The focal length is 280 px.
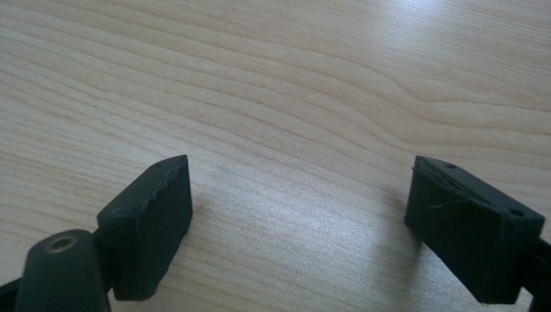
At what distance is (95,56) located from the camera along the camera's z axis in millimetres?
142

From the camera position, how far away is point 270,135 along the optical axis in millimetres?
120

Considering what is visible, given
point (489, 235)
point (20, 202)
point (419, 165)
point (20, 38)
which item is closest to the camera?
point (489, 235)

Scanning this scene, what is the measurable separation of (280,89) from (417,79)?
0.218ft

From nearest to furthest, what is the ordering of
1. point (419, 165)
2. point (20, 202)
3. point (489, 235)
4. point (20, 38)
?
point (489, 235)
point (419, 165)
point (20, 202)
point (20, 38)

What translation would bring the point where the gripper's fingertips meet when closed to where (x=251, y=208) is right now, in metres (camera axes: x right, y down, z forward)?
(-0.018, 0.013, -0.006)

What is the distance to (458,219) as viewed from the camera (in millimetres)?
69

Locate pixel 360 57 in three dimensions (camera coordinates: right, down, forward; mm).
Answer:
(43, -49, 142)

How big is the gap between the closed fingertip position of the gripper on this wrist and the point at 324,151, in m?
0.01

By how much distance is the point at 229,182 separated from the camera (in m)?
0.11

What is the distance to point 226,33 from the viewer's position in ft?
0.49

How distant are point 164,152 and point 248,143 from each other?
0.04m

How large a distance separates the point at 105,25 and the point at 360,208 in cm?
16.2

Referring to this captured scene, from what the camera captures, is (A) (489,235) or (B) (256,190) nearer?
(A) (489,235)

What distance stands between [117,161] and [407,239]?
11.5cm

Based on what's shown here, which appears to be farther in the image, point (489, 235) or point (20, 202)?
point (20, 202)

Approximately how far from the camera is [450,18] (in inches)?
6.19

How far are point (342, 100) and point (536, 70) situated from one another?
0.10 m

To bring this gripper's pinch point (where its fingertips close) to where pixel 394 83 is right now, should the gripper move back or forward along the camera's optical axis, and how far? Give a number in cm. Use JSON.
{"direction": "forward", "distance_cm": 2.1}

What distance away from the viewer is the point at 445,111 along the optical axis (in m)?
0.13

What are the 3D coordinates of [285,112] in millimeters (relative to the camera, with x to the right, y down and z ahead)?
(5, -19, 126)

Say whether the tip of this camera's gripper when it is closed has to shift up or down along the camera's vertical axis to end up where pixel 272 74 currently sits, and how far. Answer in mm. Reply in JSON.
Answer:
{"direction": "up", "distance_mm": 46}

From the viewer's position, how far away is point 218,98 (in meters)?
0.13

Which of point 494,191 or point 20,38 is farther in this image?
point 20,38

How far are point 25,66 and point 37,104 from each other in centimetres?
2.8

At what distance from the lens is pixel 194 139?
0.12m

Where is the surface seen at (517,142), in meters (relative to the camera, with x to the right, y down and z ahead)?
(0.104, -0.006, 0.120)
